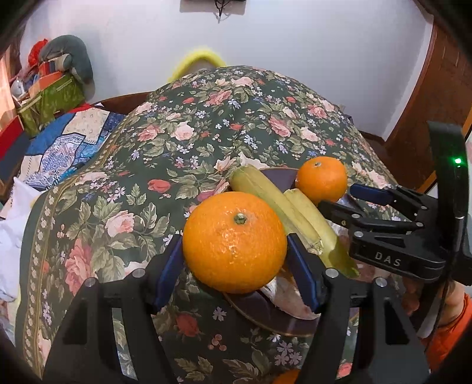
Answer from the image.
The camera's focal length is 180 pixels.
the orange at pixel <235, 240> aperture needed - 6.0 centimetres.
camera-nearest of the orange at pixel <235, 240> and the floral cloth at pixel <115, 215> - The orange.
